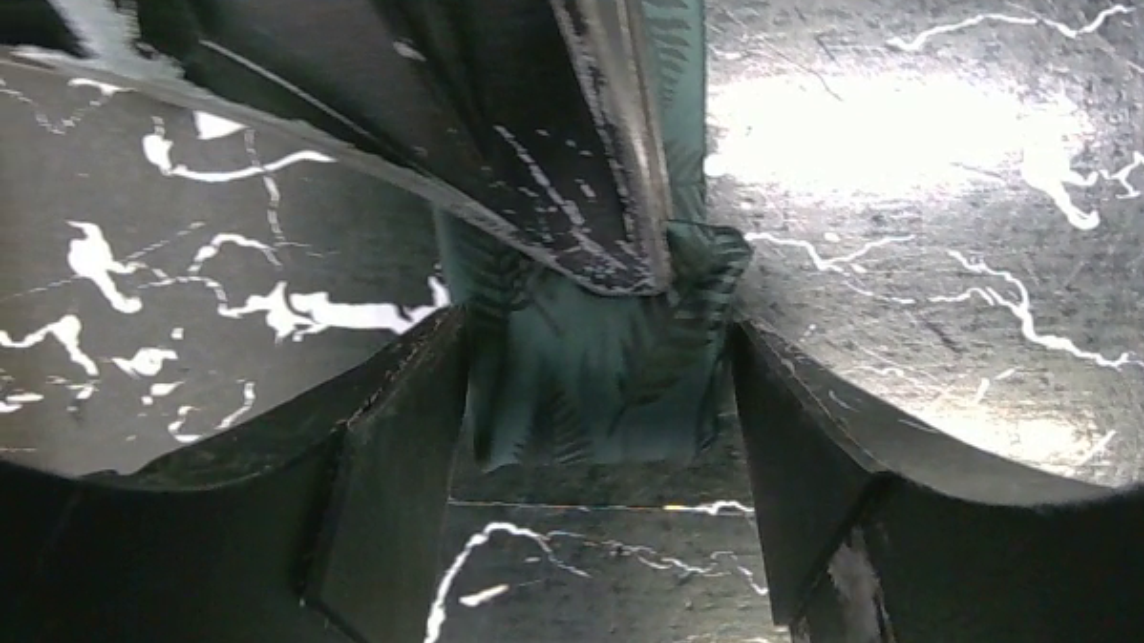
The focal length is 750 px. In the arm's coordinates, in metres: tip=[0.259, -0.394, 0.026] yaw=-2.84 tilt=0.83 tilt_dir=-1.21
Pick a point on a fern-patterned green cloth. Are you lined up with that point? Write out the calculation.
Fern-patterned green cloth: at (583, 374)
Where the gripper would land if it went straight down: (604, 334)
Gap right in the picture ≈ -0.004 m
Gap up in the picture ≈ -0.007 m
Picture right, in the arm's axes = (cos(yaw), sin(yaw)) = (cos(-2.84), sin(-2.84)) = (-0.955, -0.297)
Picture up, in the arm's axes = (-sin(yaw), cos(yaw)) = (0.297, -0.955)
Move = gap right × picture right + gap up × picture up = -0.004 × (-0.955, -0.297) + (-0.007) × (0.297, -0.955) = (0.002, 0.008) m
Target = tip + move = (0.259, -0.394) + (0.002, 0.008) = (0.261, -0.386) m
Length of the move = √(0.002² + 0.008²) = 0.008 m
Lined up (within 0.02 m)? 0.008 < 0.02, so yes
